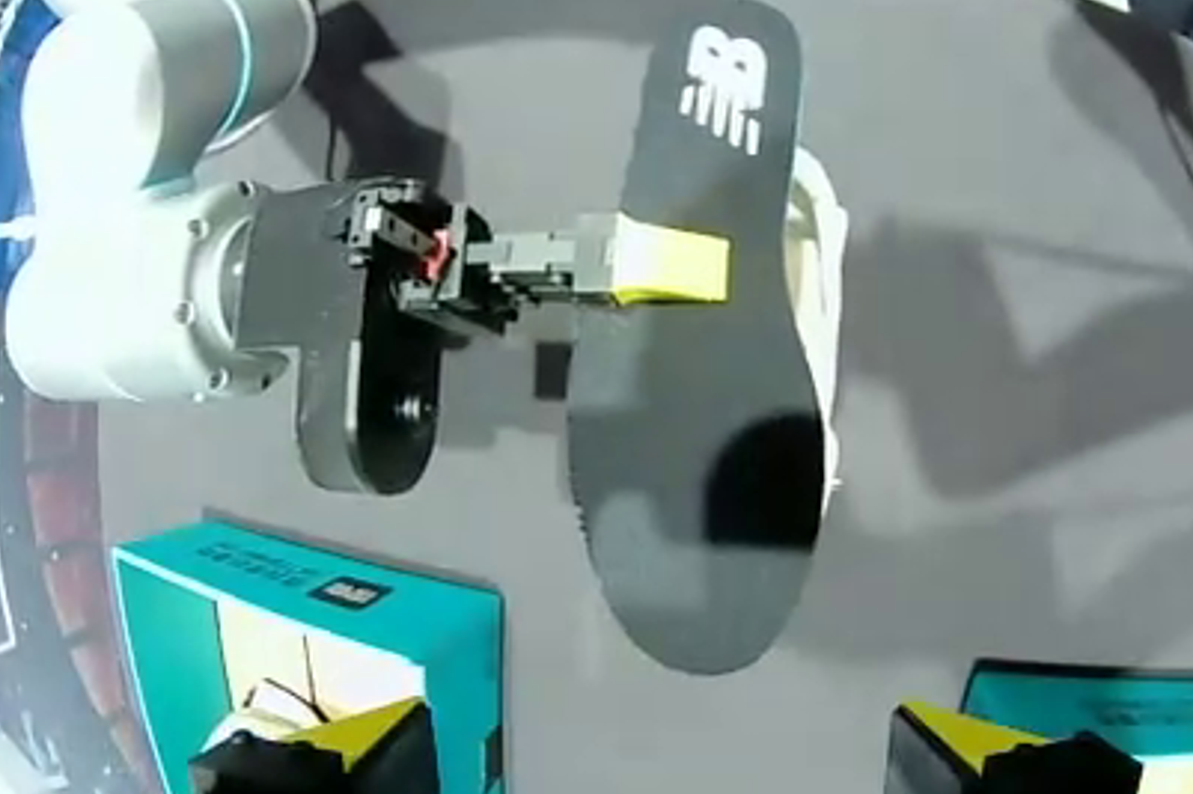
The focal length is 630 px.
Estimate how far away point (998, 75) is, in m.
0.39
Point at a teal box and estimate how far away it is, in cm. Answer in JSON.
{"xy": [376, 643], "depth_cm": 37.2}
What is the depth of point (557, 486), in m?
0.48
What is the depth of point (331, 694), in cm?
54.0
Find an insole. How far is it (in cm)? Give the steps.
Position in the image: (694, 420)
Opposite edges: (578, 337), (798, 337)
Size in pixels = 798 − 578 = 220 px
Physical size ≈ 7.5 cm
Distance from the camera = focal length × physical size ÷ size in pixels = 630 × 7.5 ÷ 220 = 21.5 cm
